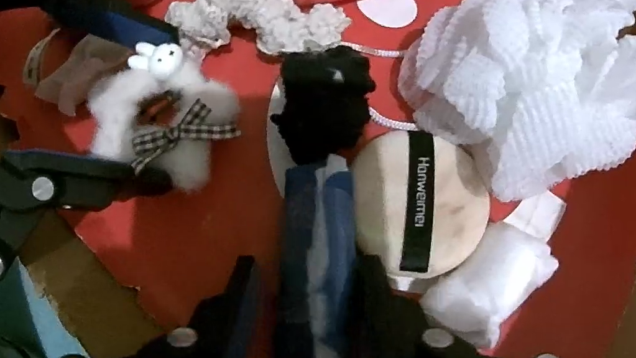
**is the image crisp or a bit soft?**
A bit soft and grainy.

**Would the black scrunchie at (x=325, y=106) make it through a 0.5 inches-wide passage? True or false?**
false

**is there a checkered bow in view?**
Yes, on the fluffy white item.

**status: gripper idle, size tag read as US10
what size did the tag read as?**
The tag read as US10.

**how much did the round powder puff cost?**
Can't tell from the photo.

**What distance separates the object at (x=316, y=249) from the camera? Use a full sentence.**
The object at (x=316, y=249) is at a depth of 4.6 inches.

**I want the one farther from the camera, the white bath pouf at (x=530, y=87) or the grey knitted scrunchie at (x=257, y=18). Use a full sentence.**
Of the two, the white bath pouf at (x=530, y=87) and the grey knitted scrunchie at (x=257, y=18), the farther is the grey knitted scrunchie.

